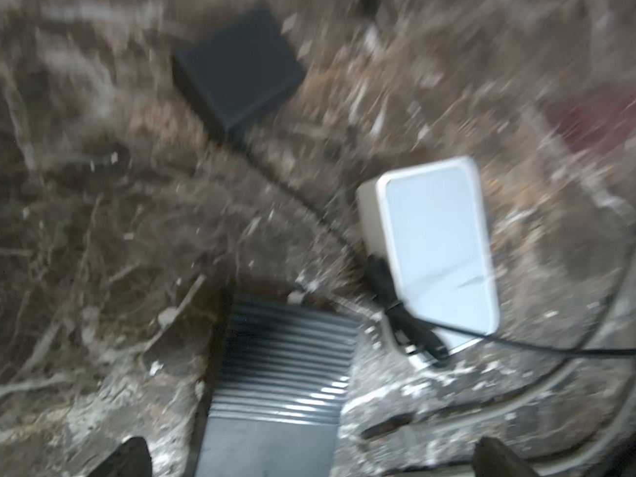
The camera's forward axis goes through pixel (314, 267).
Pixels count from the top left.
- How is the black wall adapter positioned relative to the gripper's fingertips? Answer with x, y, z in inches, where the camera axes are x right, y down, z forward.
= (-1.2, -5.2, 1.9)
